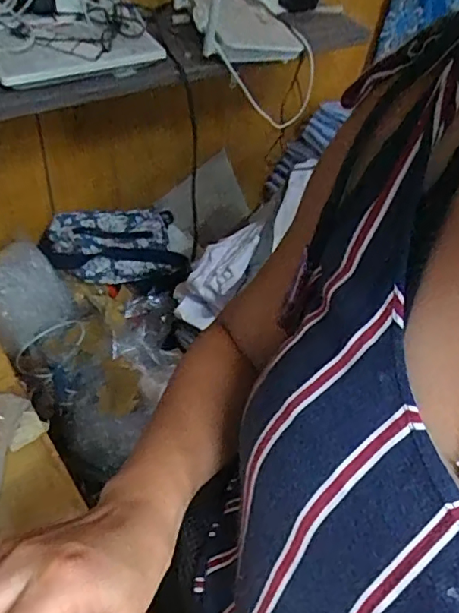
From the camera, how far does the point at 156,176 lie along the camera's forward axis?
4.035 ft

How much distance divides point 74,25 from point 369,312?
2.248 ft

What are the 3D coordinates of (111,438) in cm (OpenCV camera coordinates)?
(-17.7, 20.0, 78.4)

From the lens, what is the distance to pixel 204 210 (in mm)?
1297

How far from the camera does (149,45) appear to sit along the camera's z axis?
30.15 inches

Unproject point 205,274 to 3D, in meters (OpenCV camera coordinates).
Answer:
(-0.037, -0.047, 0.832)

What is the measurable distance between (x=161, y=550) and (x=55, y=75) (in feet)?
2.089

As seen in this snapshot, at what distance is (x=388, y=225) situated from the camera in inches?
8.98

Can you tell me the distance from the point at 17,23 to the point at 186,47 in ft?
0.758

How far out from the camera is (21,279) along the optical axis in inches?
33.33

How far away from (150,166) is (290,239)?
3.010ft

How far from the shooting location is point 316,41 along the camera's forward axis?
960mm

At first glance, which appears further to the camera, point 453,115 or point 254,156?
point 254,156

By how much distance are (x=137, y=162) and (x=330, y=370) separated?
3.323 ft

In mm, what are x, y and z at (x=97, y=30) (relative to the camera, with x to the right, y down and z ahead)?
(-178, -367, 734)

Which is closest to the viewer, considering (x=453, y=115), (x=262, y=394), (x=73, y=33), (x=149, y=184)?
(x=453, y=115)

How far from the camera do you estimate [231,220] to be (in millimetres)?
1391

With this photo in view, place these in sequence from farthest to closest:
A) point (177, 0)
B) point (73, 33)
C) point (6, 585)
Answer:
point (177, 0)
point (73, 33)
point (6, 585)

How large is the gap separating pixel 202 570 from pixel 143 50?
26.78 inches

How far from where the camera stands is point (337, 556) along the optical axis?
20.9cm

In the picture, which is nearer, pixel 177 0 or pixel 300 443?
pixel 300 443

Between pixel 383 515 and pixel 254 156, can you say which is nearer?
pixel 383 515

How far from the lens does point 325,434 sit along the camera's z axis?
0.218 metres
